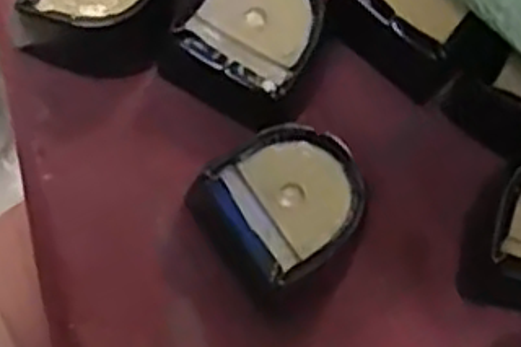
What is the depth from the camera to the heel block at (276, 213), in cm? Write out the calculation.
Opposite edges: (217, 248), (349, 149)
Real size across the line of sight: about 6.7 cm
Size in pixels = sqrt((349 - 217)^2 + (248 - 149)^2) = 165 px
Focal length: about 950 px
Distance = focal length * real size / size in pixels = 950 * 6.7 / 165 = 38.6 cm
